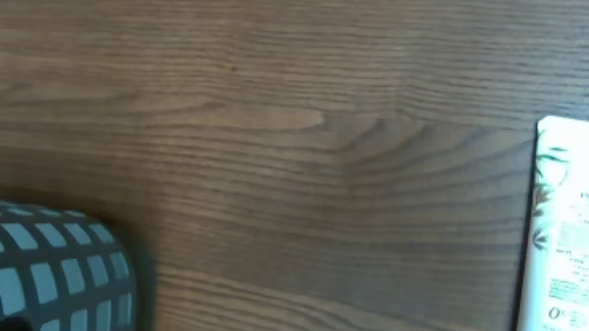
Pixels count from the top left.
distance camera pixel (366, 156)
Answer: approximately 33.5 cm
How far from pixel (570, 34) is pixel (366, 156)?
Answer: approximately 13.8 cm
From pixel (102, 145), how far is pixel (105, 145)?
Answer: approximately 0.3 cm
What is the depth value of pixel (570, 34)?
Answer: approximately 29.5 cm
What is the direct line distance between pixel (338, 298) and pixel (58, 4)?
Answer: approximately 31.8 cm
